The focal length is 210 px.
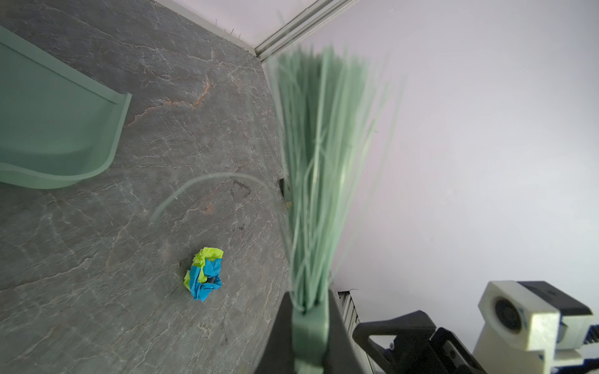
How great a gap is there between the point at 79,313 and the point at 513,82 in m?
0.735

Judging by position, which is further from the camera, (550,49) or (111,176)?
(550,49)

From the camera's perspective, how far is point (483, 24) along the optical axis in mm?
433

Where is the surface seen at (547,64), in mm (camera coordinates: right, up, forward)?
(481, 220, 412)

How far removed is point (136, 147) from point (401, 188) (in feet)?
1.804

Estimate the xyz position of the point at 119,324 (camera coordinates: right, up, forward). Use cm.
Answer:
(-16.6, -11.9, 19.0)

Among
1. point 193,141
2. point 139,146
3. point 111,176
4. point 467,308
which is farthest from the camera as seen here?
point 467,308

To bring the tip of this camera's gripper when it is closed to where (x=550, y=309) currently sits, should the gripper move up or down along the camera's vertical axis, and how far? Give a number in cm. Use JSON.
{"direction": "down", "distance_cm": 2.2}

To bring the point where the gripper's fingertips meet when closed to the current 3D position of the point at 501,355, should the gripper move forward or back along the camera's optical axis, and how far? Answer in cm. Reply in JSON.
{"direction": "forward", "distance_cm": 6.3}

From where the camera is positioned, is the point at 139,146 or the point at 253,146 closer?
the point at 139,146

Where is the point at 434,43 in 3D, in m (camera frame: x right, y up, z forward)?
(0.292, 0.293, 0.468)

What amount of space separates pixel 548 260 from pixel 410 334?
1.782ft

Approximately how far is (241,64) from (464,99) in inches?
19.95

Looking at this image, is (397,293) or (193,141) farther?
(397,293)

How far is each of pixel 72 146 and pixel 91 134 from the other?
0.064 feet

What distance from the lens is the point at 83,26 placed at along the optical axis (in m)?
0.228

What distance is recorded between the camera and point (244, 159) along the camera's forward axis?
1.308 feet

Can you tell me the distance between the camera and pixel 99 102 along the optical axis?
0.222 meters

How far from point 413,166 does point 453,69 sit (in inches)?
8.40

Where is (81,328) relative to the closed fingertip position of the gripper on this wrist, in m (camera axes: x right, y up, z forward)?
(-0.179, -0.058, 0.076)

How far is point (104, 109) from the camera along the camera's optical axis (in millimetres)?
224

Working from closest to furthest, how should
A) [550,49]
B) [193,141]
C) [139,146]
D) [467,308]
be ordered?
1. [139,146]
2. [193,141]
3. [550,49]
4. [467,308]

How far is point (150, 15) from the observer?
11.94 inches

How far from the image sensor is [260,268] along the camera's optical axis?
36.0 cm

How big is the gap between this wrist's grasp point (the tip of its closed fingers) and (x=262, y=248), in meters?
0.300

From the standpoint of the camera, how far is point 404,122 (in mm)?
521

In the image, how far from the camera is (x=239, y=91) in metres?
0.441
